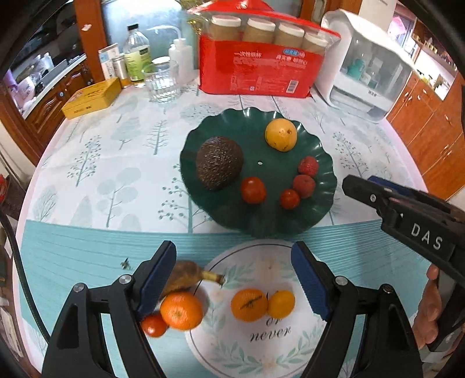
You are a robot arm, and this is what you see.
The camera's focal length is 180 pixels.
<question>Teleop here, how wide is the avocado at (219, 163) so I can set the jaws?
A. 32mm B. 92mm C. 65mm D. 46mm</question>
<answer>C</answer>
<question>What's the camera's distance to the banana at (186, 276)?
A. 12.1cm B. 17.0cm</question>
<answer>B</answer>
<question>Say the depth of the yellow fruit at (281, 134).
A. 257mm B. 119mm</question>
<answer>A</answer>
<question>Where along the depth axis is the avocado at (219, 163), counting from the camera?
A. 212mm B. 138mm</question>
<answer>A</answer>
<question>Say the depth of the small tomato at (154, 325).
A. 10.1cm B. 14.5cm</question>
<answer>B</answer>
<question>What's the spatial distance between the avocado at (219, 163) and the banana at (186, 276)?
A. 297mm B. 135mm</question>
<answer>B</answer>
